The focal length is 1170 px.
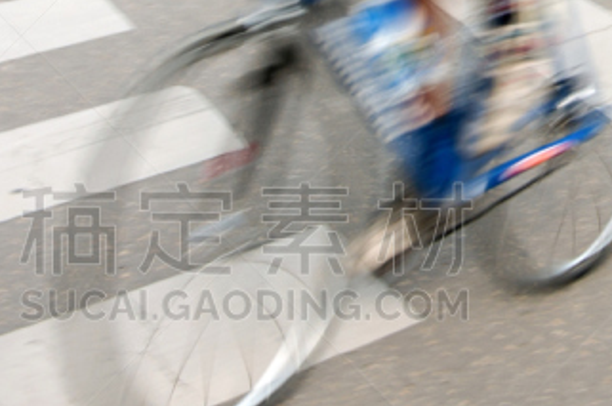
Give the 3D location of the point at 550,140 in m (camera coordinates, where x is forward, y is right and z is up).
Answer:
(3.45, 0.70, 0.18)

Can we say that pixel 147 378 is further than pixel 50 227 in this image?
No

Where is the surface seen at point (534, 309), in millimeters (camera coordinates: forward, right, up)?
(3510, 677, -318)

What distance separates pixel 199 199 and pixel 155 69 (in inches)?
17.6

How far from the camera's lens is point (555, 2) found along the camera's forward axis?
10.8 ft

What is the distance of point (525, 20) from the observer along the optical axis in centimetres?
319

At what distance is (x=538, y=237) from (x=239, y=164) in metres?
1.15

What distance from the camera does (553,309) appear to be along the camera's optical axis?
352 cm

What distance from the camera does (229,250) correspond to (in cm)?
312

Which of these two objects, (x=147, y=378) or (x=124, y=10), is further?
(x=124, y=10)

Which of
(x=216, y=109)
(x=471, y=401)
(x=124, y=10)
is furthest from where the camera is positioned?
(x=124, y=10)

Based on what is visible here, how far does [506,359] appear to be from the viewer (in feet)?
10.9

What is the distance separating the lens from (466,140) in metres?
3.15

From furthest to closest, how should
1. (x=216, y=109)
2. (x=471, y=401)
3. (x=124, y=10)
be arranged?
(x=124, y=10) > (x=471, y=401) > (x=216, y=109)

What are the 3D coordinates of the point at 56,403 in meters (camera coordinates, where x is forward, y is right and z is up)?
(3.11, -0.67, -0.54)

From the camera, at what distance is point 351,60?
2.81m

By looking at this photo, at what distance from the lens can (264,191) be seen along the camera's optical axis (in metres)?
3.01

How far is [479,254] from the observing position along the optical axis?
3645mm

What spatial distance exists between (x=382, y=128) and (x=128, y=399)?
3.19ft

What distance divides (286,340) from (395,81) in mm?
754

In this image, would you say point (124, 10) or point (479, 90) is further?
point (124, 10)

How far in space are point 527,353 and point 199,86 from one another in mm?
1264

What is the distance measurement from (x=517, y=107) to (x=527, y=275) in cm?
55
